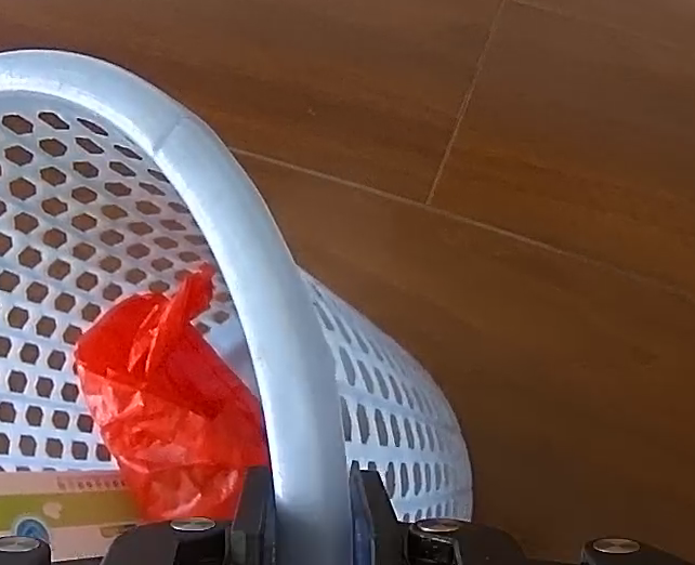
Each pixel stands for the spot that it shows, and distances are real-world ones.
Q: Please give distance of the point at (611, 312) from the point at (324, 486).
A: The Euclidean distance from the point at (611, 312) to the point at (324, 486) measures 13.0 inches.
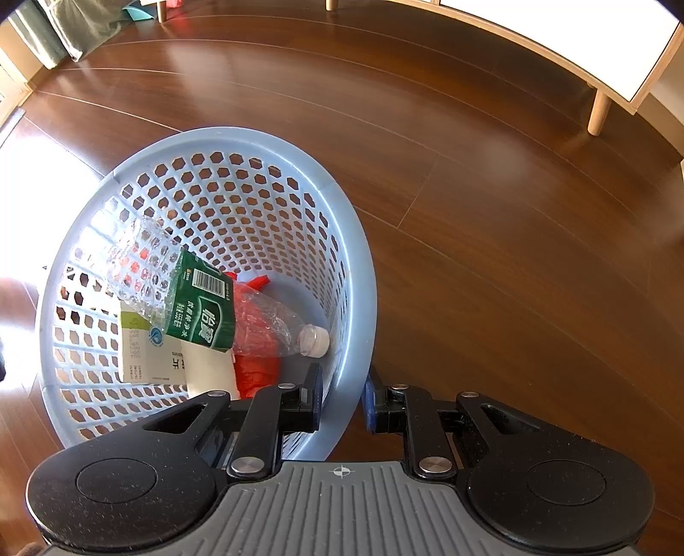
Q: Please give distance of the point at (541, 367) from the point at (547, 81).
A: The Euclidean distance from the point at (541, 367) to the point at (547, 81) measures 25.6 inches.
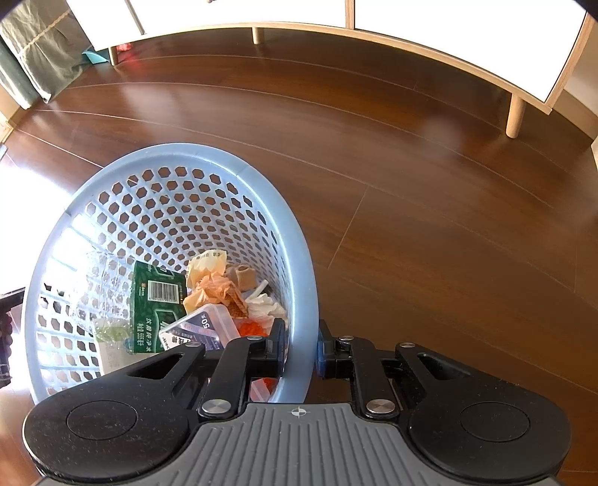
Q: Please give distance of the point at (205, 155) from the point at (323, 60).
A: The Euclidean distance from the point at (205, 155) to the point at (323, 60) measures 23.4 inches.
